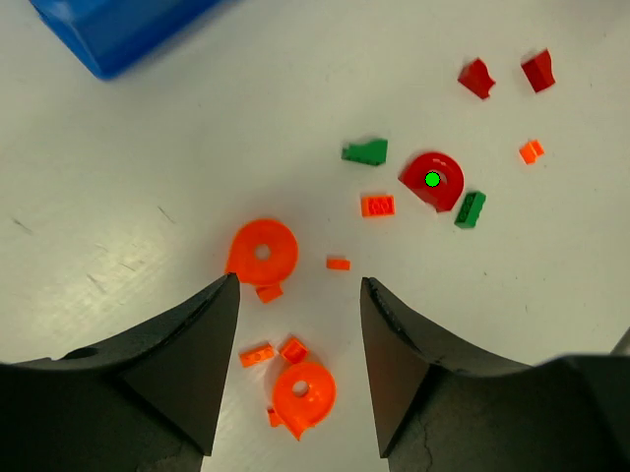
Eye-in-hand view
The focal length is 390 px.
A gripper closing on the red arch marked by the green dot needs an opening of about 4.9 cm.
